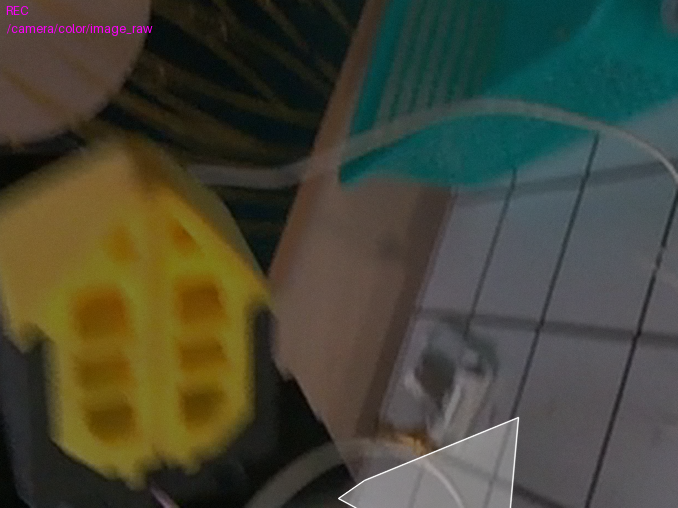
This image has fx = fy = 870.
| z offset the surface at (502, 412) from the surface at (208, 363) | 35.6 cm |
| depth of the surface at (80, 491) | 18.2 cm |
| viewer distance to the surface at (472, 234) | 68.1 cm |
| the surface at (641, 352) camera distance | 43.6 cm |
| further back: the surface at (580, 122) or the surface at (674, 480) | the surface at (580, 122) |
